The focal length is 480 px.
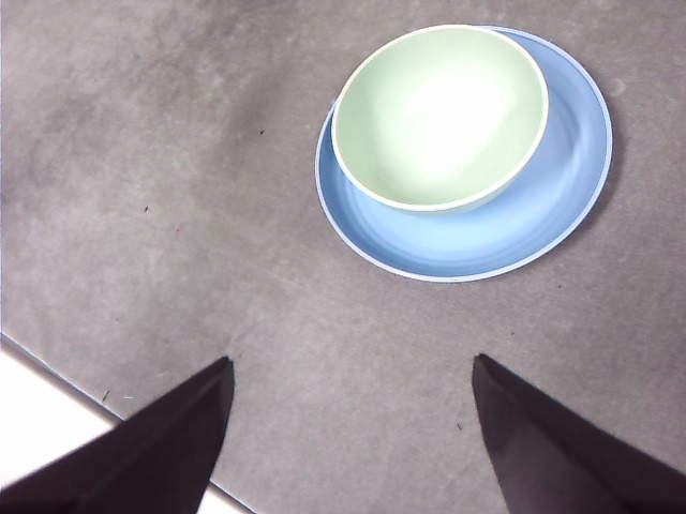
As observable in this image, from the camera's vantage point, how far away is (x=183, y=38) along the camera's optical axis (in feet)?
1.614

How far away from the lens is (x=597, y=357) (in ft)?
0.959

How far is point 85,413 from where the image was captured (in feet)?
1.237

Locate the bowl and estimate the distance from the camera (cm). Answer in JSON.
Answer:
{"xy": [441, 111], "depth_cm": 37.8}

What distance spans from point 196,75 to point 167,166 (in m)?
0.099

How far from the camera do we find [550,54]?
347 mm

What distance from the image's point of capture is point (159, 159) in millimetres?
446

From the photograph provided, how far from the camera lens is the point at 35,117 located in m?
0.516

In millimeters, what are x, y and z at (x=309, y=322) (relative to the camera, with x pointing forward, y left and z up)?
(352, 31, -49)

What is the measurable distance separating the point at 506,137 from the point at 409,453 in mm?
227

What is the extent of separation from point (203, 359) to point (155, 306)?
0.065 metres

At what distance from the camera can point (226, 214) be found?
404 mm

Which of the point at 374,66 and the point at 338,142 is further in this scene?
the point at 374,66

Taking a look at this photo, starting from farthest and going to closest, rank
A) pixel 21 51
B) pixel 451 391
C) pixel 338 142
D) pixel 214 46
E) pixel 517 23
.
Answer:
pixel 21 51 → pixel 214 46 → pixel 517 23 → pixel 338 142 → pixel 451 391

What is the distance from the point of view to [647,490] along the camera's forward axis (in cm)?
6.7

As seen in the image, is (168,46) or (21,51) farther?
(21,51)

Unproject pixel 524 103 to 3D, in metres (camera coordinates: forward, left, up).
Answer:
(0.324, -0.115, 0.102)

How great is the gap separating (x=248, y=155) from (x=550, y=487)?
378 mm
